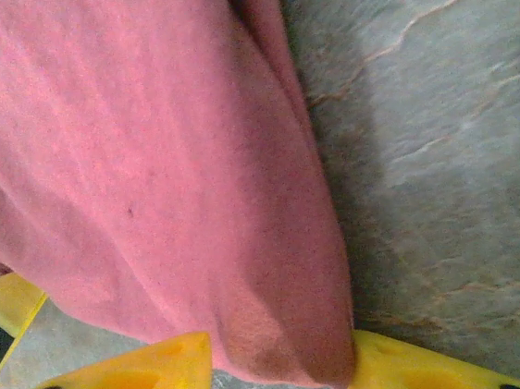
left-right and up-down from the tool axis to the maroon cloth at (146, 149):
4.1 centimeters to the left, 4.0 centimeters up
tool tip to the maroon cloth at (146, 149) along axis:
4.2 centimeters
